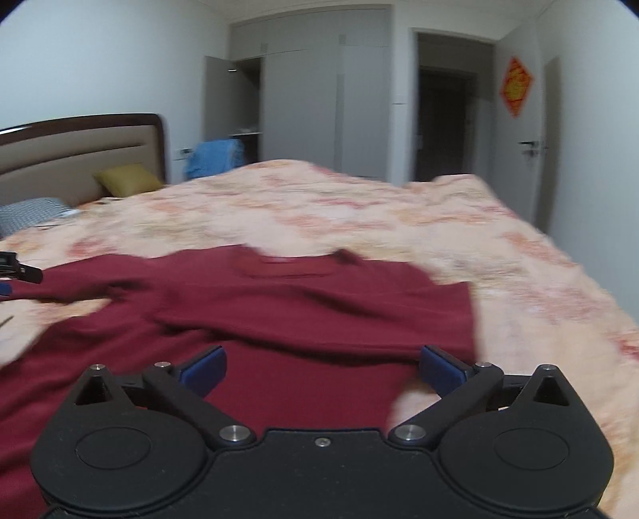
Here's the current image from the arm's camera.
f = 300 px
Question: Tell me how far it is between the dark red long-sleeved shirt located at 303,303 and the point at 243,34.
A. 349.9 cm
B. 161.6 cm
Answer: A

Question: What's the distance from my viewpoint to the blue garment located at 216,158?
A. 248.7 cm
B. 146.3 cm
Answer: A

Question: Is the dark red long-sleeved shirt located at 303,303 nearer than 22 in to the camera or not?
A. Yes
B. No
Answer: A

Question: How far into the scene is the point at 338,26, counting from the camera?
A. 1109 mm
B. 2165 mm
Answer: B

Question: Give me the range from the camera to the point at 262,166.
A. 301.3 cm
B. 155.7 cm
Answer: B

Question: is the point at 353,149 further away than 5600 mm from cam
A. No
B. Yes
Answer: A

